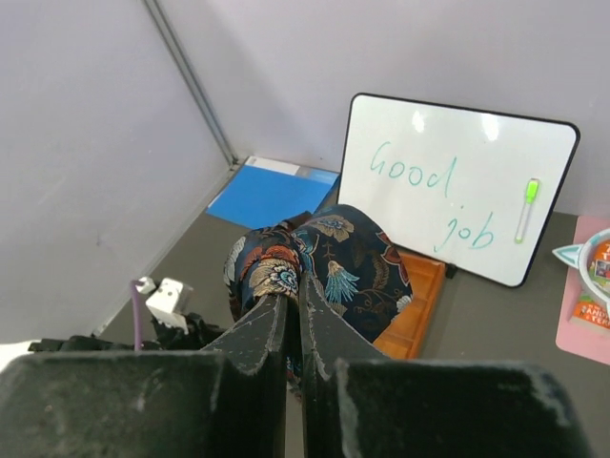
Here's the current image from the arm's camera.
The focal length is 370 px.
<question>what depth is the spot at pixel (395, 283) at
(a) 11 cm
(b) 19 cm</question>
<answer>(b) 19 cm</answer>
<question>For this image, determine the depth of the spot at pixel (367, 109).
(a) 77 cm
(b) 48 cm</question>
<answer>(a) 77 cm</answer>
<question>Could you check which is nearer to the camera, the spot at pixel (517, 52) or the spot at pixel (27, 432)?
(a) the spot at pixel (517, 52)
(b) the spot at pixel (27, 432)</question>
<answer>(b) the spot at pixel (27, 432)</answer>
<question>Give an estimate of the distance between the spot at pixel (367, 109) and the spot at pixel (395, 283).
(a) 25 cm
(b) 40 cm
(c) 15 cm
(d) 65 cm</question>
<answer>(d) 65 cm</answer>
